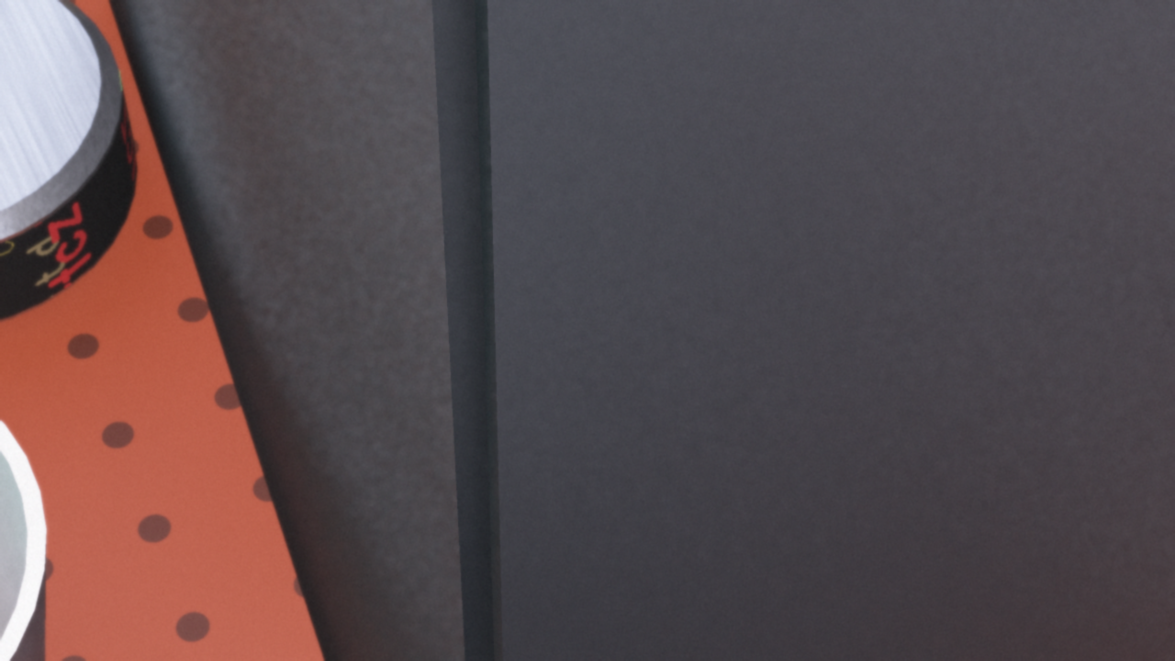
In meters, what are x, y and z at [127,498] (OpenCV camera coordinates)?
(-0.098, 0.036, 0.517)

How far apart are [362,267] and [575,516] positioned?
0.040 m

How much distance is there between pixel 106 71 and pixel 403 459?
0.281m

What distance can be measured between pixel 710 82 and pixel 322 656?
31.0 centimetres

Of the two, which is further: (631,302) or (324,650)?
(324,650)

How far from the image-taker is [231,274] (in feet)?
1.503

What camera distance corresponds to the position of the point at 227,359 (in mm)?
534

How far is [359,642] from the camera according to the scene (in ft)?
1.332

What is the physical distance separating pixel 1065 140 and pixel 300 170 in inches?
4.36

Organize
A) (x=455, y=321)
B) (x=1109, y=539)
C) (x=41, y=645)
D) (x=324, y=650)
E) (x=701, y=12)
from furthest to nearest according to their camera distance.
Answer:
(x=324, y=650) → (x=41, y=645) → (x=1109, y=539) → (x=455, y=321) → (x=701, y=12)

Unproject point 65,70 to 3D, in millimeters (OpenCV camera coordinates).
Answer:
(-116, -58, 541)

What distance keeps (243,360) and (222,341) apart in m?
0.046

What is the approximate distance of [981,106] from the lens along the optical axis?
8.74 inches

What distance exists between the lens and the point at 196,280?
551mm

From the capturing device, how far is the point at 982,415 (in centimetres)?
26.9

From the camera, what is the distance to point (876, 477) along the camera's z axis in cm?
27.2

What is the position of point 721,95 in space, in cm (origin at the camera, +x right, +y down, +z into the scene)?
(1.1, -2.0, 20.8)

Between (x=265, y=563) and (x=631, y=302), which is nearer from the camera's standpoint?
(x=631, y=302)

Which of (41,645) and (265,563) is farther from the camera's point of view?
(265,563)

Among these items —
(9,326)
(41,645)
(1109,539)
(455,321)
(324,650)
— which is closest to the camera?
(455,321)

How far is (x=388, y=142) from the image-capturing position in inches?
9.12

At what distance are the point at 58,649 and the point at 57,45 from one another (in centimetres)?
13.8

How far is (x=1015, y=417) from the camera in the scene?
27.2cm
